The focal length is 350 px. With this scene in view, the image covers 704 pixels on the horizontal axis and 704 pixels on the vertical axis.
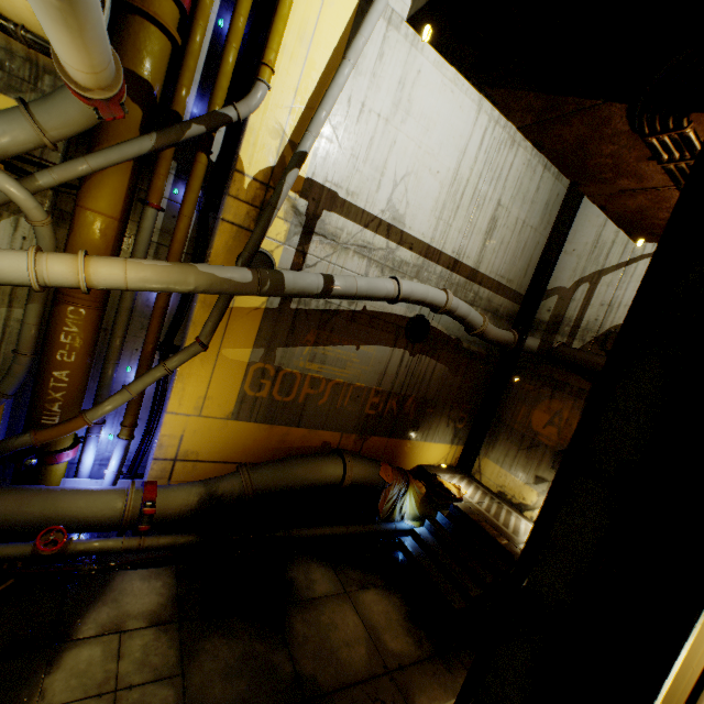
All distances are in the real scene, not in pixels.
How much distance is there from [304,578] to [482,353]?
808 centimetres

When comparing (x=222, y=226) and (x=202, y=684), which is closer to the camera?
(x=202, y=684)

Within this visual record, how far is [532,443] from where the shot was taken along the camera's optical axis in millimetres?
10469

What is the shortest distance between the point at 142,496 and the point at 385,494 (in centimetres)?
552

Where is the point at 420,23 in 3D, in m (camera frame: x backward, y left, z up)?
(-3.58, -0.70, 3.34)

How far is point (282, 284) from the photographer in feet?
21.0

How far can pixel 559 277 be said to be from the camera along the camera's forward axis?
35.8 feet

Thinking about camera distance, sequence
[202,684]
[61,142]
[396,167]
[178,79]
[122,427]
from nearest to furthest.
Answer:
[202,684], [61,142], [178,79], [122,427], [396,167]

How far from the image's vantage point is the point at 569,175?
533 centimetres

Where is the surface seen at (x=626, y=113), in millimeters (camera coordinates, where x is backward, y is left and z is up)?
(-3816, -2976, 2582)

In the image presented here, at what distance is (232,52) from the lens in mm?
6137

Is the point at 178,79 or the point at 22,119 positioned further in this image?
the point at 178,79

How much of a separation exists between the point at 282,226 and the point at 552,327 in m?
8.52

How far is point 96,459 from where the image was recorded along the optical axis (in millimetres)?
7258

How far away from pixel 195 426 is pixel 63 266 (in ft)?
12.9

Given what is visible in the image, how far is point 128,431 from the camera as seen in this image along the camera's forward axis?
7020 mm

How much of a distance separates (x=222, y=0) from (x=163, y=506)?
9.12 meters

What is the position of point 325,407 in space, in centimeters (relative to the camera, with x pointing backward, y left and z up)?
(-903, 69, -143)

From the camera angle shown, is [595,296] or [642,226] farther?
[595,296]

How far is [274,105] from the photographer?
21.7 feet

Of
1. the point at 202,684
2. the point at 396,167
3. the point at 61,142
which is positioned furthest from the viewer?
the point at 396,167

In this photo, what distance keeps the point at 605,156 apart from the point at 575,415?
23.7 feet

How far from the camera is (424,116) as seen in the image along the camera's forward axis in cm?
812
